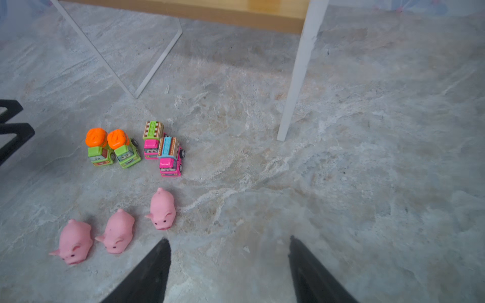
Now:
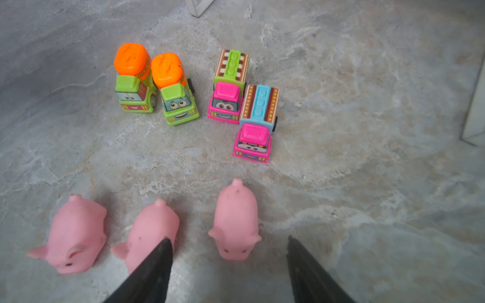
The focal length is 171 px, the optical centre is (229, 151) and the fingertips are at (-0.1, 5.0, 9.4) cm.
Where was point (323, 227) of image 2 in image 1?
[211, 201]
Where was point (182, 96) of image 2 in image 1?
[126, 151]
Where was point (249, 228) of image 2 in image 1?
[166, 209]
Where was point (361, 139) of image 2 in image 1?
[229, 151]
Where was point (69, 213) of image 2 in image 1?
[69, 229]
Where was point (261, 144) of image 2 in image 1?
[170, 167]
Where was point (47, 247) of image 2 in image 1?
[59, 249]
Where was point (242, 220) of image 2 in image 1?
[162, 206]
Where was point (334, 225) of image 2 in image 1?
[217, 198]
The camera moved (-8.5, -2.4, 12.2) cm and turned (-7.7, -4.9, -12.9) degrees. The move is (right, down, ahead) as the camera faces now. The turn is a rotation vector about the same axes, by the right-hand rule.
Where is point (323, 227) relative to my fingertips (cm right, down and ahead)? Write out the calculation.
Same point in image 1: (211, 201)
Lens distortion: small
Without the rotation = (211, 201) rotated by (7.7, 4.9, 12.9) degrees = (218, 173)
Shift in x = 218 - 323 = -105 px
Pixels from centre = 218 - 229 = -11 px
Depth = (focal length * move right - pixels from centre * move ahead) / shift = (171 * (-8.5) - (-11) * 12.2) / (-105) = (-1453.5 - (-134.2)) / (-105) = -1319.3 / (-105) = 12.6 cm
Right of the camera ~ 7.0 cm
Down from the camera ~ 5.3 cm
Offset = (right, down, depth) - fingertips = (7.0, 5.3, 12.6) - (-0.1, 5.0, 9.4) = (7.1, 0.3, 3.2) cm
Would closing now pinch that exact spot? no
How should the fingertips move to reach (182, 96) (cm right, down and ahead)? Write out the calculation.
Same point in image 1: (126, 151)
Lens distortion: small
Without the rotation = (126, 151) rotated by (7.7, 4.9, 12.9) degrees = (148, 108)
Shift in x = 148 - 182 = -34 px
Pixels from centre = 148 - 229 = -81 px
Depth = (focal length * move right - pixels from centre * move ahead) / shift = (171 * (-8.5) - (-81) * 12.2) / (-34) = (-1453.5 - (-988.2)) / (-34) = -465.3 / (-34) = 13.7 cm
Right of the camera ~ -3.8 cm
Down from the camera ~ -4.1 cm
Offset = (right, down, depth) - fingertips = (-3.8, -4.1, 13.7) - (-0.1, 5.0, 9.4) = (-3.7, -9.1, 4.3) cm
Would closing now pinch that exact spot? no
